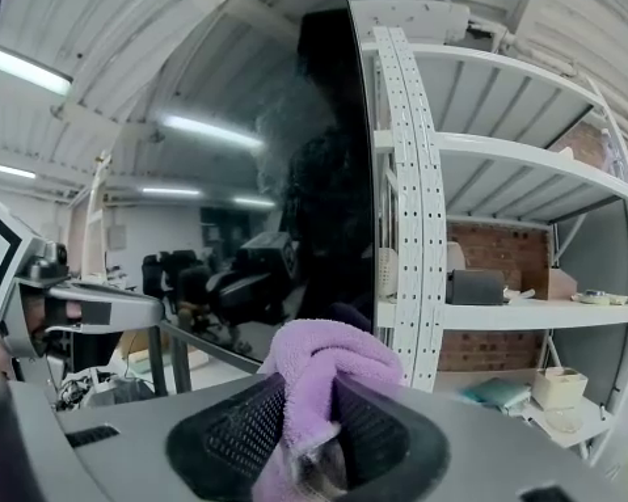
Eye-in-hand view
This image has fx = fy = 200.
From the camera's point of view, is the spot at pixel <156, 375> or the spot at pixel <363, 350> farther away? spot at pixel <156, 375>
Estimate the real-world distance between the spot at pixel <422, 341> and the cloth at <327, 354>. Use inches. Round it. 16
